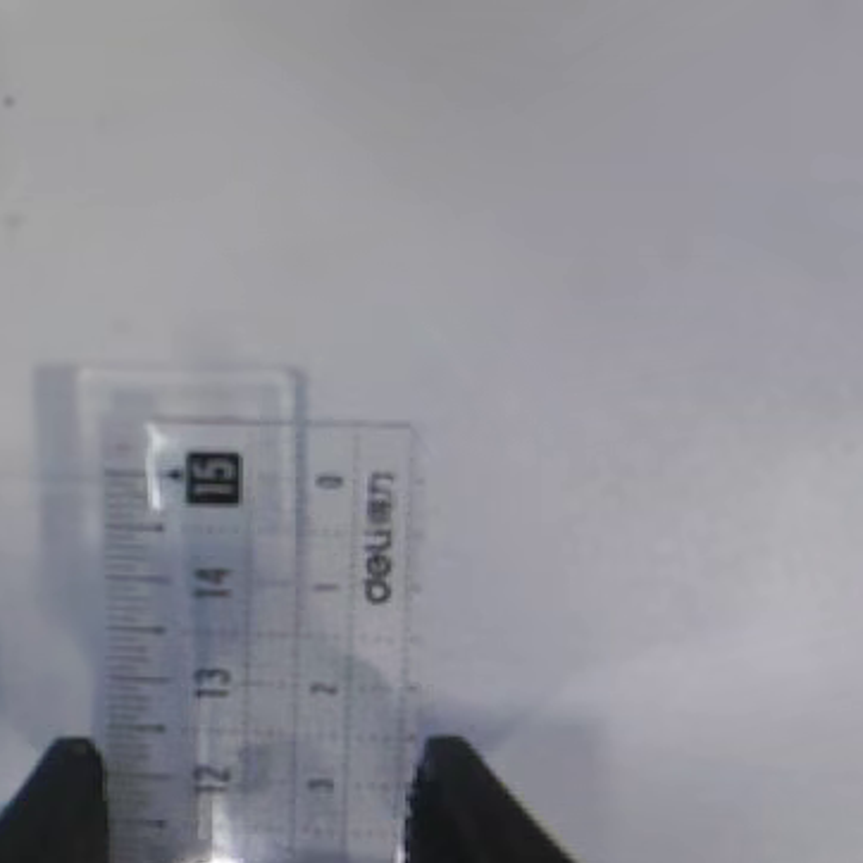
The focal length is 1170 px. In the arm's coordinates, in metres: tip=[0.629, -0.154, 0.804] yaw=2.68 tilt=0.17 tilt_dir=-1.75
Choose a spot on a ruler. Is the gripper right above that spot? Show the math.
Ruler: at (258, 716)
Spot straight below the gripper: (252, 749)
Gap right in the image: about 0.000 m
Gap up in the image: about 0.004 m
Image right, in the arm's axes = (cos(yaw), sin(yaw)) = (cos(2.68), sin(2.68)) = (-0.895, 0.445)
Image up, in the arm's axes = (-sin(yaw), cos(yaw)) = (-0.445, -0.895)
Move = gap right * image right + gap up * image up = 0.000 * (-0.895, 0.445) + 0.004 * (-0.445, -0.895) = (-0.002, -0.004) m
Target = tip + move = (0.629, -0.154) + (-0.002, -0.004) = (0.627, -0.158) m
Length of the move = sqrt((-0.002)^2 + (-0.004)^2) = 0.004 m
Lined up (within 0.02 m)? 0.004 < 0.02, so yes
